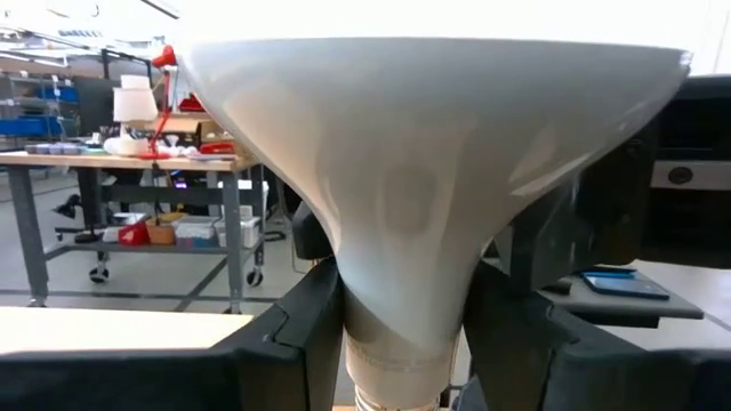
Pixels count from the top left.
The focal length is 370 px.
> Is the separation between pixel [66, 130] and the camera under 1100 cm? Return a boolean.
true
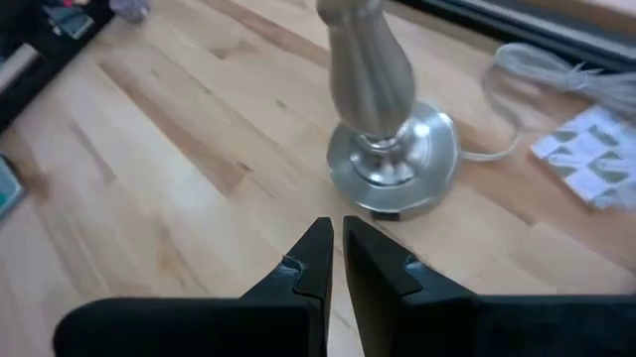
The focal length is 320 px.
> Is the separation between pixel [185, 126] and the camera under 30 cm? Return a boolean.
false
